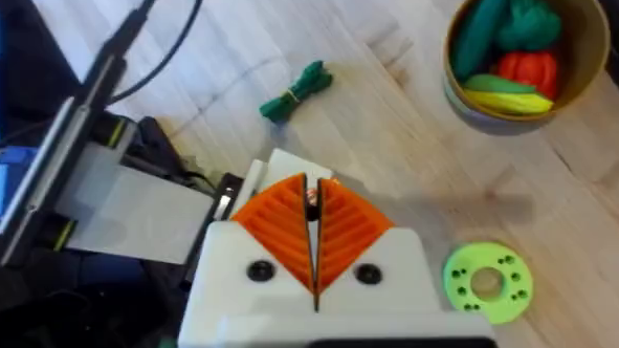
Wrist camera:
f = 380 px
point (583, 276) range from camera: 41.4cm
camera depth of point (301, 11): 50.0cm
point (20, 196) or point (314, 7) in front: point (20, 196)
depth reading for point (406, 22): 46.8cm
